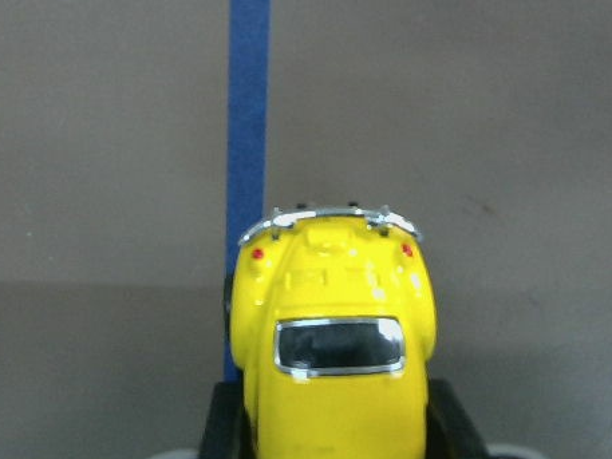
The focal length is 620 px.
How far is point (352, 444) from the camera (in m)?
0.133
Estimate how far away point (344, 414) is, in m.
0.133
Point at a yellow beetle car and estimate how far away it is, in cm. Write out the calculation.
Position in the image: (331, 325)
Edge pixels: (233, 359), (427, 359)
Apparent size = 427 - 233 = 194 px
Actual size ≈ 4.5 cm
Distance from the camera = focal length × actual size / apparent size = 620 × 4.5 / 194 = 14.4 cm
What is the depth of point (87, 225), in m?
0.169
